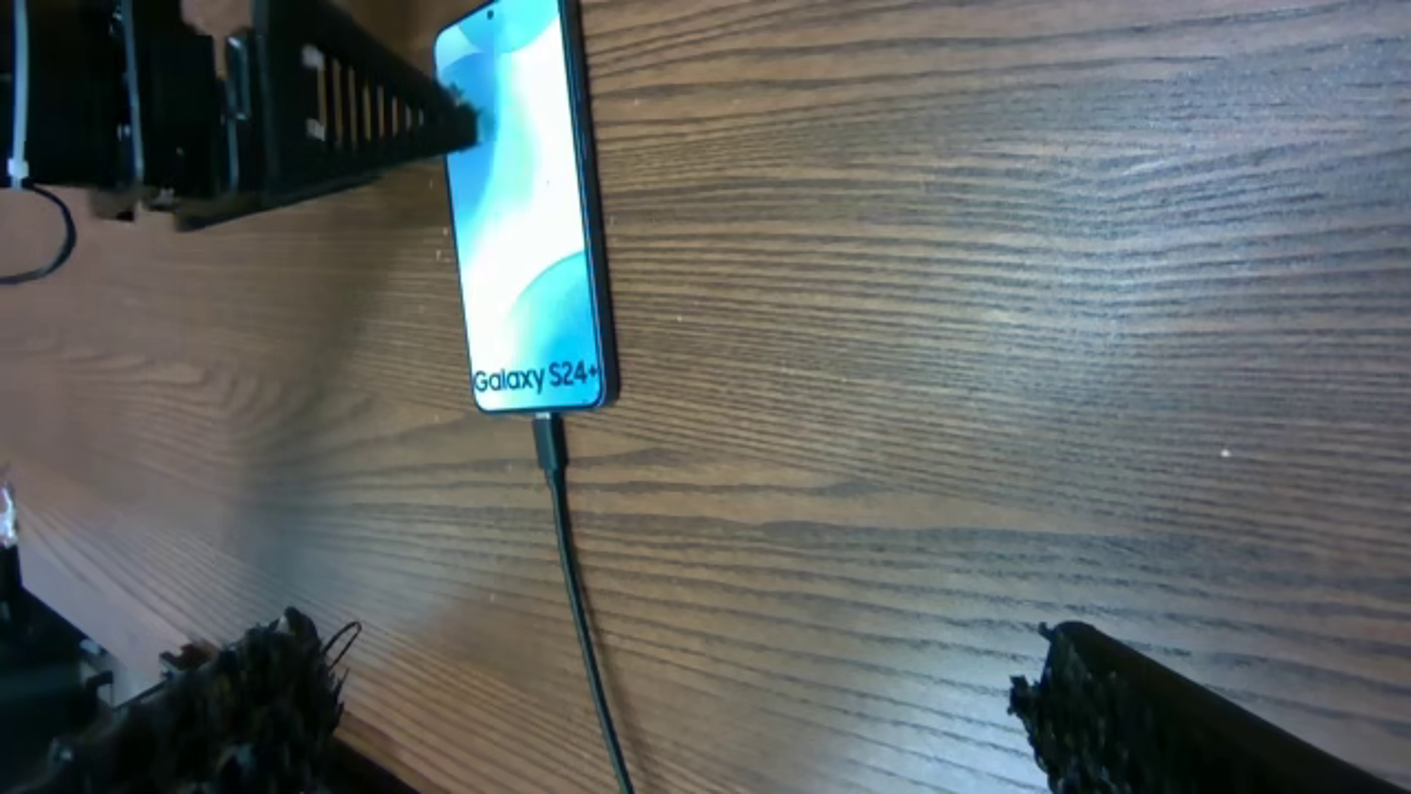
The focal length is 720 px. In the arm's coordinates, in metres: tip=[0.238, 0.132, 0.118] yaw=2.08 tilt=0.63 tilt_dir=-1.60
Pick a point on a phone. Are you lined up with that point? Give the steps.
Phone: at (532, 252)
Going straight down, the gripper lands at: (942, 470)
Gap right in the picture: about -0.151 m
Gap up in the picture: about 0.066 m
Picture right, in the arm's axes = (cos(yaw), sin(yaw)) = (cos(2.08), sin(2.08)) = (-0.487, 0.873)
Picture up, in the arm's axes = (-sin(yaw), cos(yaw)) = (-0.873, -0.487)
Move = gap right * picture right + gap up * picture up = -0.151 * (-0.487, 0.873) + 0.066 * (-0.873, -0.487) = (0.016, -0.164) m
Goal = tip + move = (0.238, 0.132) + (0.016, -0.164) = (0.254, -0.032) m
Length of the move = sqrt(0.016^2 + (-0.164)^2) = 0.165 m
Lined up (within 0.02 m)? 0.165 >= 0.02, so no
